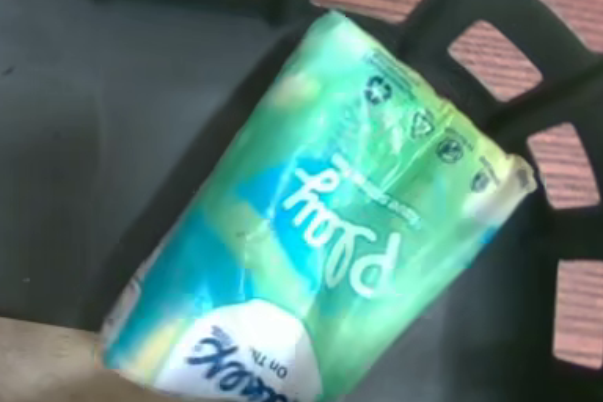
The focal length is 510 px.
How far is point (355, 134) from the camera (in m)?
0.08
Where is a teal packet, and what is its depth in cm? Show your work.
Pixel: (361, 192)
Edge pixels: (186, 399), (434, 93)
Size in pixels = √((434 − 186)² + (399 − 93)²) = 394 px
Actual size ≈ 6.6 cm
Distance from the camera = focal length × actual size / size in pixels = 510 × 6.6 / 394 = 8.5 cm
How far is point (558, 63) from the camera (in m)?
0.09
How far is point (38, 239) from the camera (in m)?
0.11
